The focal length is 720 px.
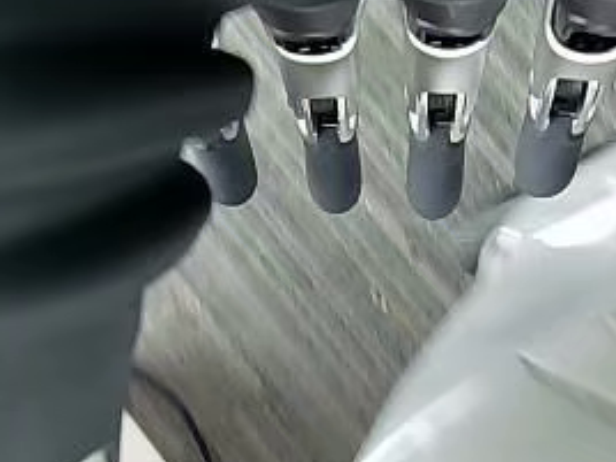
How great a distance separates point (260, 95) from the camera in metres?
0.682

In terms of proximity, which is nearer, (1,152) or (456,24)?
(1,152)

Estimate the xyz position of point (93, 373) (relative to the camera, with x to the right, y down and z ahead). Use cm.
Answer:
(-2.1, 1.4, 7.3)

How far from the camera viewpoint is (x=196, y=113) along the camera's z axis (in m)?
0.072

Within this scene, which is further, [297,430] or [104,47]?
[297,430]

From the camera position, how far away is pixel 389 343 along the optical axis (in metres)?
0.652

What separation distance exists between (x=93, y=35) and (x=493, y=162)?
23.10 inches

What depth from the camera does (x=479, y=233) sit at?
62.2 centimetres

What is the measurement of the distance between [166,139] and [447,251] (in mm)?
580

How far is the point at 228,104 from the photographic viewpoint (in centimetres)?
7.7

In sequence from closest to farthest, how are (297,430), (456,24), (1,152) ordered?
1. (1,152)
2. (456,24)
3. (297,430)

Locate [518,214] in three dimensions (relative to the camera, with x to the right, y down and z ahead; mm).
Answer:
(176, -13, 600)

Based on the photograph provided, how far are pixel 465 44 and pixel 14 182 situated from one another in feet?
0.349

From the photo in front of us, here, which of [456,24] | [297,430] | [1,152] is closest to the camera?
[1,152]

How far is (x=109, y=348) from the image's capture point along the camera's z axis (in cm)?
7.4

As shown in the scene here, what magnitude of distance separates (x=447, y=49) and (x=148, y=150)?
93mm

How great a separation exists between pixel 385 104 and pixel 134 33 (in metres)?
0.598

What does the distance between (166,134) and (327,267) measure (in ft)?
1.974

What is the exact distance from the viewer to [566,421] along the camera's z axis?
0.512 feet

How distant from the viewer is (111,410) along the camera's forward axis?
80 millimetres

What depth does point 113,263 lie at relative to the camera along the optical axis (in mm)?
67

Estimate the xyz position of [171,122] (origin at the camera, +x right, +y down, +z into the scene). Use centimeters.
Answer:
(-1.2, -1.0, 6.8)
